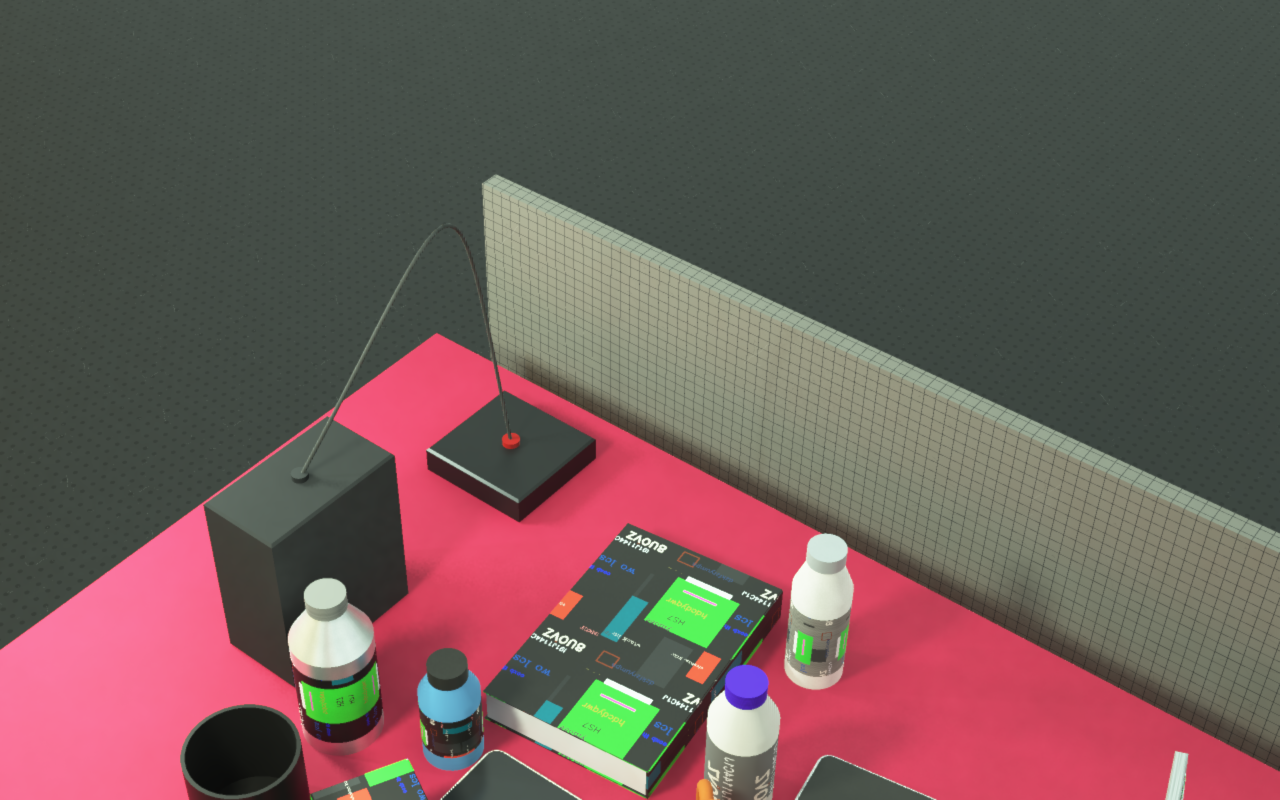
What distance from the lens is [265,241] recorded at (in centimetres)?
309.5

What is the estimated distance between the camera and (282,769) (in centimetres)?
133.7

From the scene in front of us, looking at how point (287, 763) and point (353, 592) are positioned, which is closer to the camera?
point (287, 763)

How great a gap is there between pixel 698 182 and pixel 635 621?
1908 millimetres

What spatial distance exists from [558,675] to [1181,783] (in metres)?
0.48

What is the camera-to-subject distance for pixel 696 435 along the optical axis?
173.4cm

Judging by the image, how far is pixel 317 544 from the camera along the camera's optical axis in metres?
1.36

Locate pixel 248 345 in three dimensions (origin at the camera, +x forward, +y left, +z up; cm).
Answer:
(288.3, 62.1, 8.6)

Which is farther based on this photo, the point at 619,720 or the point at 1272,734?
the point at 1272,734

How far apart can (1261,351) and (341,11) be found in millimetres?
1926

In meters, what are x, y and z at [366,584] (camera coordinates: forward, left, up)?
(1.436, 0.216, -0.146)

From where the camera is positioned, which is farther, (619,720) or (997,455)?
(997,455)

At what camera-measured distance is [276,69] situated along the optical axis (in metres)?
3.52

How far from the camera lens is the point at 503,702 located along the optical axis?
1.37 m

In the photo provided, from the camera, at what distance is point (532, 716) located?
1364 mm

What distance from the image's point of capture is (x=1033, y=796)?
1.35 m

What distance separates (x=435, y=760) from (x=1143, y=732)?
1.777 feet

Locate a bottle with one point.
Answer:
(819, 615)
